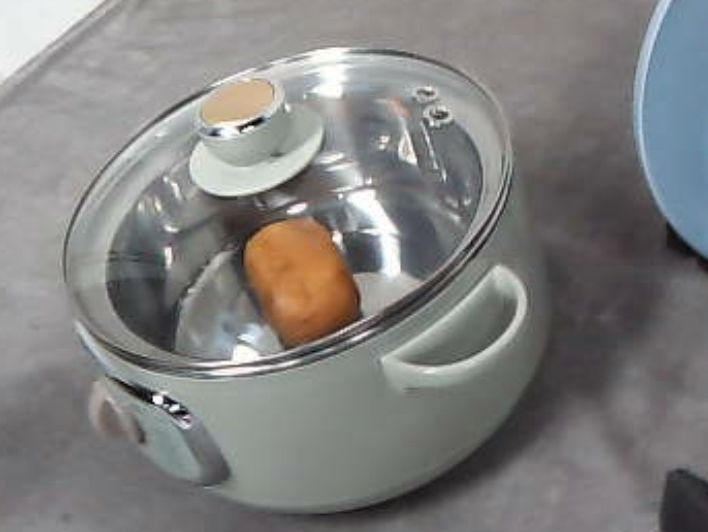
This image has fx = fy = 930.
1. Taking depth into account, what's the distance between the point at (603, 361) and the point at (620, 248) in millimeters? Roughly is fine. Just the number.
87
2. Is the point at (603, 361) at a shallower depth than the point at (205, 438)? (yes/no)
No
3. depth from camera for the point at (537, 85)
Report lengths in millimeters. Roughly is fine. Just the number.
708
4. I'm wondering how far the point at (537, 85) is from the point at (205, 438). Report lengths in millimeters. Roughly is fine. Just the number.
409
